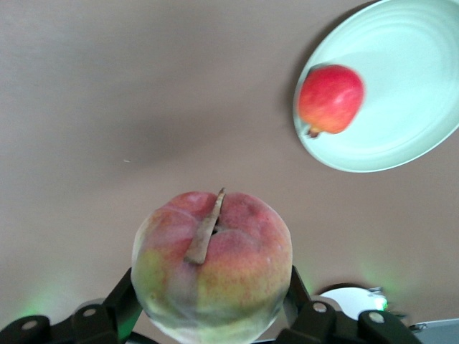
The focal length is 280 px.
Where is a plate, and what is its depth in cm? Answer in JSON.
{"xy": [409, 86], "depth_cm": 35.3}
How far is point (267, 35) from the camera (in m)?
0.326
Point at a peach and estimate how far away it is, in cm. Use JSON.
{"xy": [213, 261], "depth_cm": 11.6}
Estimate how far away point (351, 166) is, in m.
0.410
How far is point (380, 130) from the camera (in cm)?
38.8
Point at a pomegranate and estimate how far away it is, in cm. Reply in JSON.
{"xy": [330, 99], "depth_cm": 29.9}
